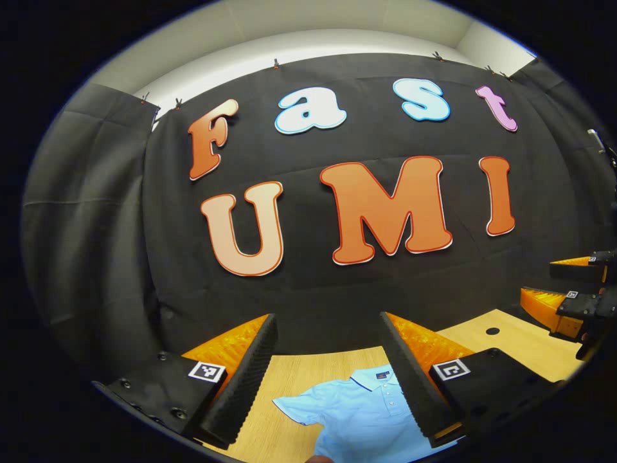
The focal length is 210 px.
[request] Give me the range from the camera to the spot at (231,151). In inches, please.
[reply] Roughly 25.1 in.
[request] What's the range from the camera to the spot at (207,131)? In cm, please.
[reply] Roughly 65.1 cm.
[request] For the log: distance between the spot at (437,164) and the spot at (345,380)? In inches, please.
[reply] Roughly 30.7 in.
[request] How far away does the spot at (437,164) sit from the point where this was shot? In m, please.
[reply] Roughly 0.491 m.
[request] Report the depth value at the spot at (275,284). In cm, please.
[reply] Roughly 60.9 cm.
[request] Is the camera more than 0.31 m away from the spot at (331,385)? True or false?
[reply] True.
